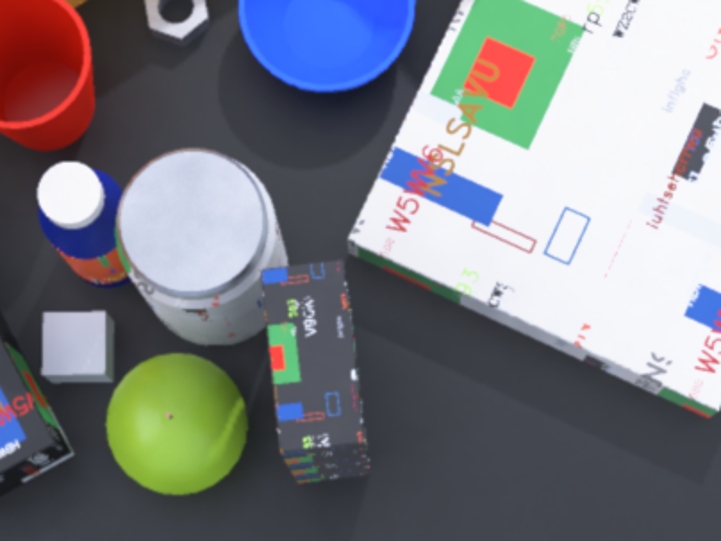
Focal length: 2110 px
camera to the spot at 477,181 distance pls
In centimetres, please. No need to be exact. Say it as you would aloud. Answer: one hundred eleven centimetres
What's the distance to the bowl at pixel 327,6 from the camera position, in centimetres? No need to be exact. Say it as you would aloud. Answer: one hundred sixteen centimetres
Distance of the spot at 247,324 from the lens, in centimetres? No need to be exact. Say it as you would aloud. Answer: one hundred nine centimetres
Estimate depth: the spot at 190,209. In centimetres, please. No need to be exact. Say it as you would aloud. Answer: ninety-nine centimetres
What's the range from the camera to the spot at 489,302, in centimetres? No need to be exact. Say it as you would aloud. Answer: one hundred ten centimetres
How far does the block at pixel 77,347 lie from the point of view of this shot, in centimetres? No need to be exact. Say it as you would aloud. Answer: one hundred ten centimetres
